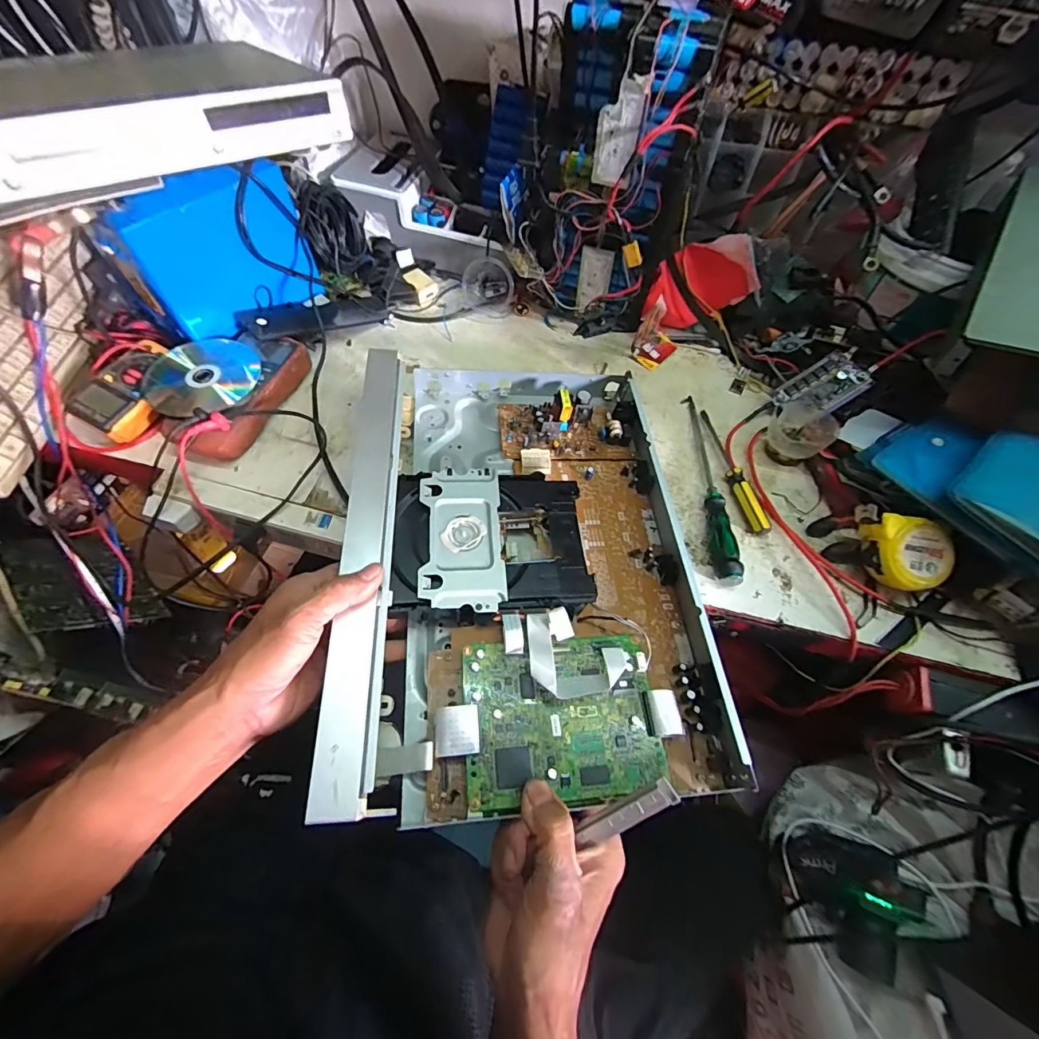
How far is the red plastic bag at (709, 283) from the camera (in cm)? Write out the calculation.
Edges: (642, 311), (755, 255)
Real size parallel to the image plane ~ 16.3 cm
Apparent size = sqrt((755 - 642)**2 + (311 - 255)**2) = 126 px
Focal length ~ 460 px
Distance = focal length * real size / apparent size = 460 * 16.3 / 126 = 59.5 cm
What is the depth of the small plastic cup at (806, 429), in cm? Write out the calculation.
Edges: (765, 432), (838, 432)
Real size parallel to the image plane ~ 8.2 cm
Apparent size = 838 - 765 = 73 px
Distance = focal length * real size / apparent size = 460 * 8.2 / 73 = 51.7 cm
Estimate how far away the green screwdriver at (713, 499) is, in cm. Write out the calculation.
Edges: (684, 398), (731, 585)
Real size parallel to the image plane ~ 20.7 cm
Apparent size = sqrt((731 - 684)**2 + (585 - 398)**2) = 193 px
Distance = focal length * real size / apparent size = 460 * 20.7 / 193 = 49.3 cm
